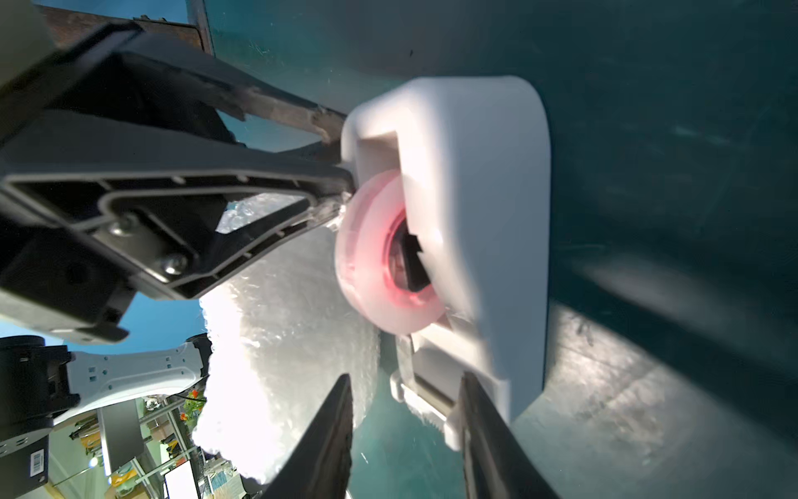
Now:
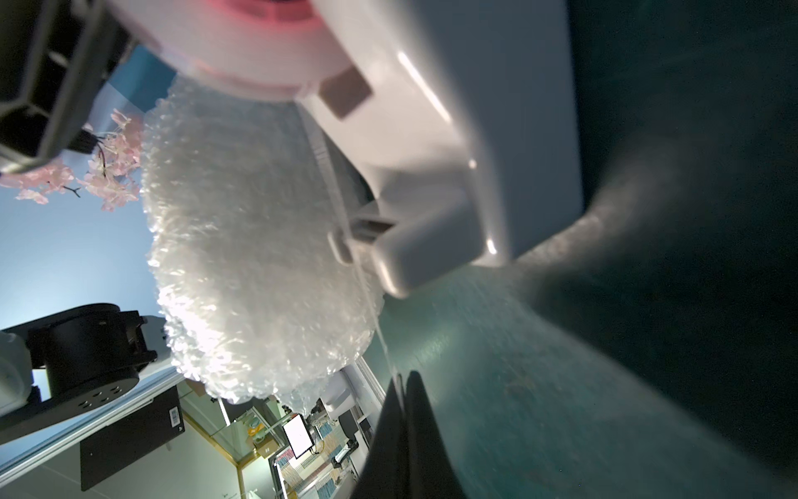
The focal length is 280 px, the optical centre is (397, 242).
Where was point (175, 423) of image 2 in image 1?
[35, 471]
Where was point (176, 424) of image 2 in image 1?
[37, 472]
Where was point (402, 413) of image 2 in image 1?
on the gripper
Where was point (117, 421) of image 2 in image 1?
out of view
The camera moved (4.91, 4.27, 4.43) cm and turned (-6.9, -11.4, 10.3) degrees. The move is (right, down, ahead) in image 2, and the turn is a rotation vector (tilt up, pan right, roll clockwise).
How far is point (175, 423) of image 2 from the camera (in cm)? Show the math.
Same point in image 1: (35, 471)
Lens distortion: small, but non-square pixels can throw off triangulation
Depth by eye: about 81.0 cm
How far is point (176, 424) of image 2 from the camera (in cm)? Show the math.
Same point in image 1: (37, 472)
Lens distortion: small, but non-square pixels can throw off triangulation
Depth by eye: about 81.1 cm
